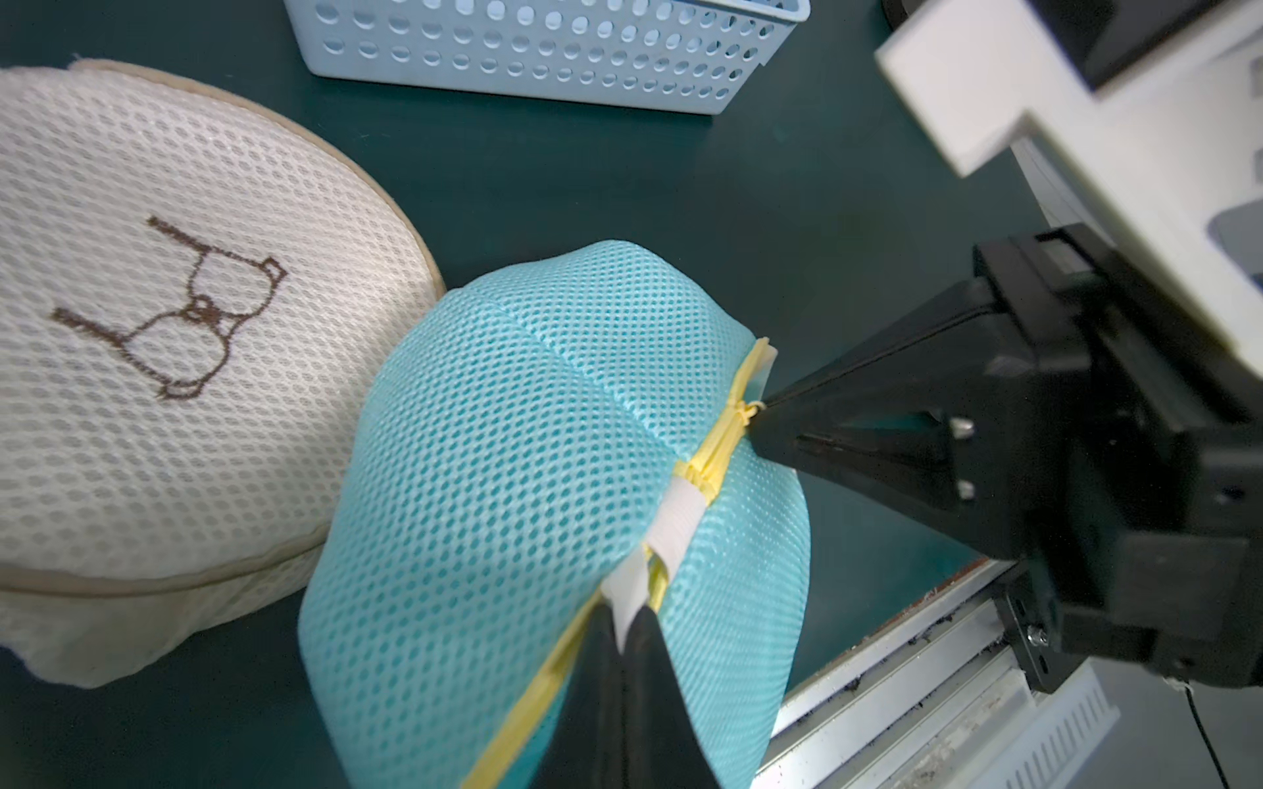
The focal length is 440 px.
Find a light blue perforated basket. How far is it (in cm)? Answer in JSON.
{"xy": [629, 53], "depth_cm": 25.5}
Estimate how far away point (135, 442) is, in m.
0.121
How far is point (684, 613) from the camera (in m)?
0.106
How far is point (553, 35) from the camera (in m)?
0.233
